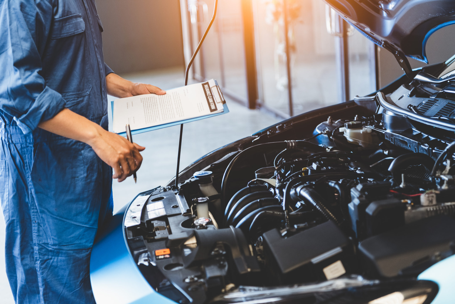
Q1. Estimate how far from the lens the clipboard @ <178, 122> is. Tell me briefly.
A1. 4.9 ft or so.

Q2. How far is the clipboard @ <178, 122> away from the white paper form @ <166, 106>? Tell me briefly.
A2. Straight line: 0.3 ft.

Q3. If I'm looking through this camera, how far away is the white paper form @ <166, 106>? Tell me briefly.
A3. The camera is 5.1 ft from the white paper form @ <166, 106>.

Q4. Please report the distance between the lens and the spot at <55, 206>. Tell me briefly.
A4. Estimated at 4.9 ft.

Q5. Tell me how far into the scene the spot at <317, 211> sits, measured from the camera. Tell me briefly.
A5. I'd say 4.5 ft.

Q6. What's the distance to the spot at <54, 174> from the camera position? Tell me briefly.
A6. I'd say 4.9 ft.

